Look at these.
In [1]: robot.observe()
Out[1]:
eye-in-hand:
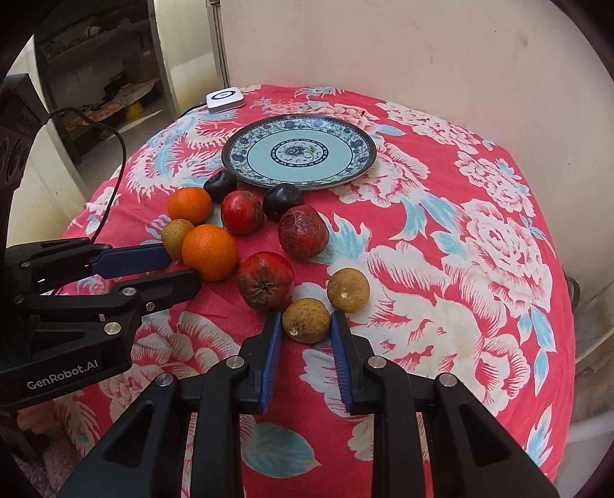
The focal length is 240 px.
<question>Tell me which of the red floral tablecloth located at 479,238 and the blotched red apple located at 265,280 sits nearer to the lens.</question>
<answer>blotched red apple</answer>
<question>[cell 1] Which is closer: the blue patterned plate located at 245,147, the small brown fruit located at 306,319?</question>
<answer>small brown fruit</answer>
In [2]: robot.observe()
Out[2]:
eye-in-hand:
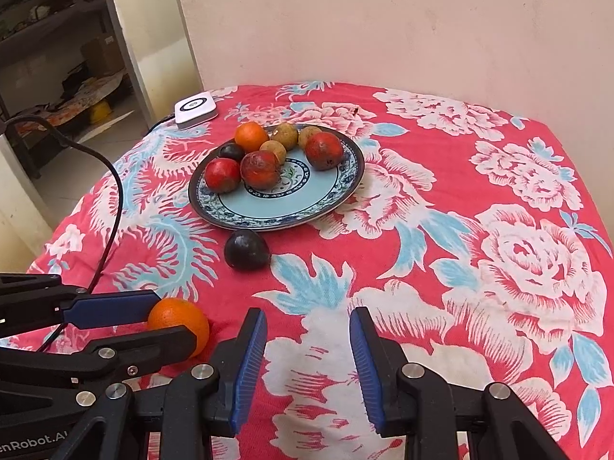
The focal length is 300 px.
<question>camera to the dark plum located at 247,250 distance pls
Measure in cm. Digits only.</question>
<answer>17.3</answer>
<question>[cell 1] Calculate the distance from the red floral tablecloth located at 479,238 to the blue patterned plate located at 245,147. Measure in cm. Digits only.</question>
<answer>24.1</answer>
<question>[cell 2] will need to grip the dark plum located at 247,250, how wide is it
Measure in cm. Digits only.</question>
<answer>2.9</answer>
